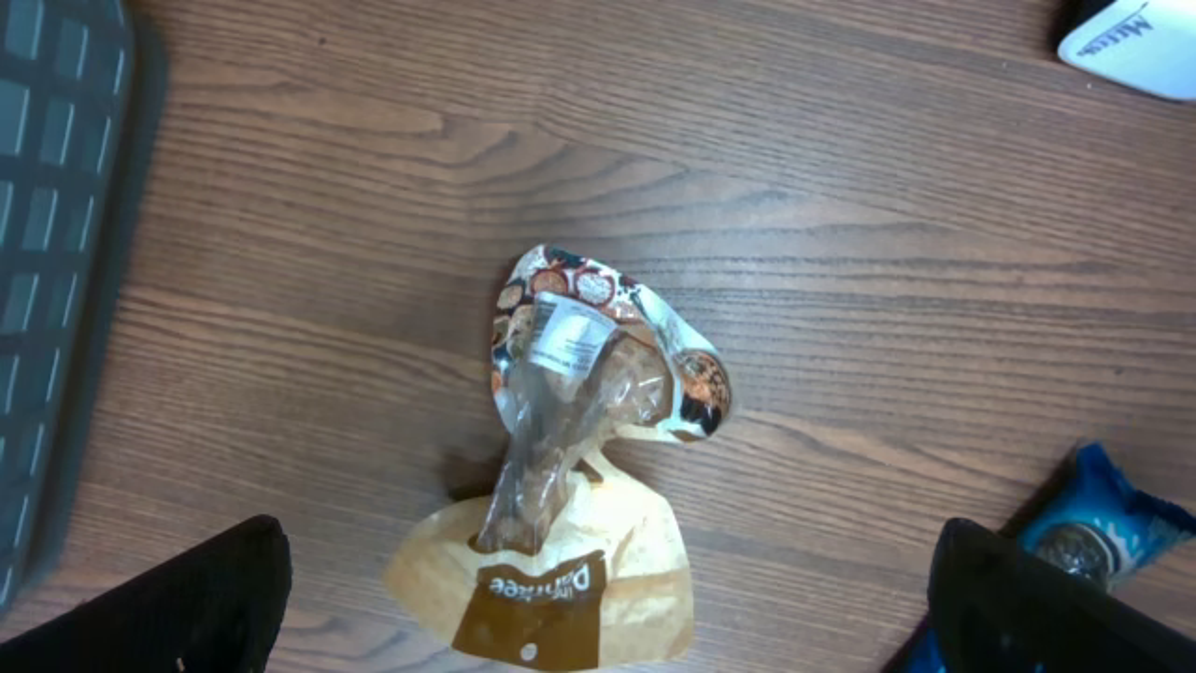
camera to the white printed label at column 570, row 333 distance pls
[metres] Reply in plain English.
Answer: The z-distance from the camera to the white printed label at column 570, row 333 is 0.289 m.
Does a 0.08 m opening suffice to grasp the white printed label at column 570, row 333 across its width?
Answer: Yes
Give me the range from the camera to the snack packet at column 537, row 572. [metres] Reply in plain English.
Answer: From where the picture was taken, the snack packet at column 537, row 572 is about 0.289 m away.
